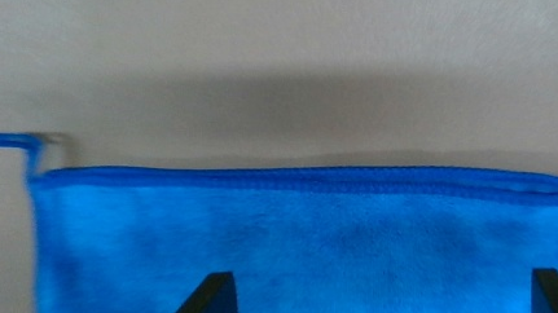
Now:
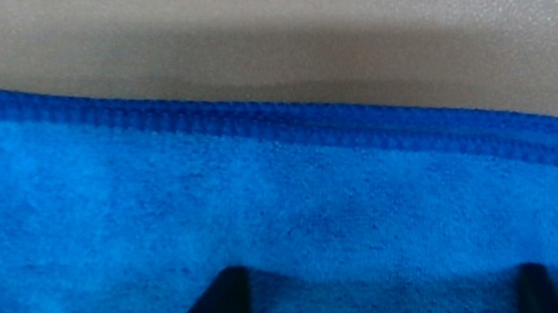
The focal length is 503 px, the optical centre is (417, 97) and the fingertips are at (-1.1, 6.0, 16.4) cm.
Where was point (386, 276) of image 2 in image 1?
[381, 272]
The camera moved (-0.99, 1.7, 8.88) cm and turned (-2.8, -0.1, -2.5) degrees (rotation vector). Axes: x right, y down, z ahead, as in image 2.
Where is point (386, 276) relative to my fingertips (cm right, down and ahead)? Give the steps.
Match in image 1: (381, 272)
Lens distortion: small
Corrected for the turn = (381, 272) rotated by (2.8, 0.1, 2.5) degrees = (375, 243)
Parallax in y = 243 − 276 = -33 px
Pixels from centre = 243 − 97 = 146 px
Depth = (focal length × move down − pixels from centre × move ahead) / parallax = (503 × 1.7 − 146 × 8.88) / (-33) = (855.1 − 1296.48) / (-33) = -441.38 / (-33) = 13.4 cm
Right of the camera = (x − centre x) × depth / focal length = (386 − 417) × 13.4 / 503 = -0.8 cm
Down from the camera = (y − centre y) × depth / focal length = (276 − 97) × 13.4 / 503 = 4.8 cm
Offset = (right, down, depth) − fingertips = (-0.8, 4.8, 13.4) − (-1.1, 6.0, 16.4) = (0.3, -1.2, -3.0) cm
Between the fingers? maybe
